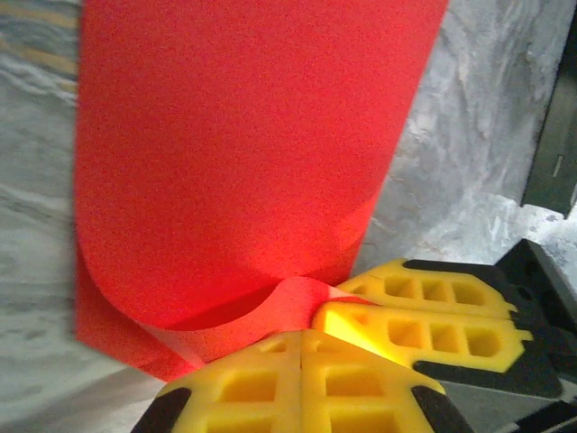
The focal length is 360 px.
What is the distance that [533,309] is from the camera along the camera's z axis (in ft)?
0.411

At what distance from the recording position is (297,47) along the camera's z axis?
0.270 feet

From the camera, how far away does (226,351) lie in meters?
0.097

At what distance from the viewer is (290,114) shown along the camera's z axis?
8.8 centimetres

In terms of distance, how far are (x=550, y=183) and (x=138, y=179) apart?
15.69 inches

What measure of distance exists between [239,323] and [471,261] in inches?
10.27

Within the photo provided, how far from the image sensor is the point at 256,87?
78mm

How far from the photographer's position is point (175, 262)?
0.078 meters

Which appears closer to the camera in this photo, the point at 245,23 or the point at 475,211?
the point at 245,23

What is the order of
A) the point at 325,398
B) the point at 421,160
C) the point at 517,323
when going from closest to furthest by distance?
the point at 325,398, the point at 517,323, the point at 421,160

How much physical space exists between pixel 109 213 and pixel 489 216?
0.985 ft

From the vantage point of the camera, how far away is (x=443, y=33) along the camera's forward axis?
13.3 cm

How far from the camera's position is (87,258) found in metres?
0.065

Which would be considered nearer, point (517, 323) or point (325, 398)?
point (325, 398)

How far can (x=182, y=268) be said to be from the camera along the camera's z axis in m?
0.081

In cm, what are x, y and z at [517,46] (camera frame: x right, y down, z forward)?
(12.9, -9.8, 20.1)

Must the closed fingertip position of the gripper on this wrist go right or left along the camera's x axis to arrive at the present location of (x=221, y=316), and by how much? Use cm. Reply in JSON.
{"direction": "left", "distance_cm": 2.1}

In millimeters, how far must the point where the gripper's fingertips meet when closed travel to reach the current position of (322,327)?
27

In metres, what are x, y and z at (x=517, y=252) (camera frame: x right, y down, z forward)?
(0.097, 0.015, 0.152)

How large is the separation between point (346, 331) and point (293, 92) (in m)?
0.074

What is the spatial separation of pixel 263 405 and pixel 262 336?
0.048 metres

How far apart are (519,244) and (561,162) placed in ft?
0.795

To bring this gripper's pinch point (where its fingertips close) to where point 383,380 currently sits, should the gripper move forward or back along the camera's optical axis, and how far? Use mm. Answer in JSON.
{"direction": "back", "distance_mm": 27}

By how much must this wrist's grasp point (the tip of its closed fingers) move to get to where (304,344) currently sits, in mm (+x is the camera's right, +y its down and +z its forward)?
(1, -6, -12)

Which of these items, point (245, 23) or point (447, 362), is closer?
point (245, 23)

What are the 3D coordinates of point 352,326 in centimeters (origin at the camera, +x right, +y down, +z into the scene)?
(1.9, 3.5, 11.3)

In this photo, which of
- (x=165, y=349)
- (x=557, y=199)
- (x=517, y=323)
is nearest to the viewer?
(x=165, y=349)
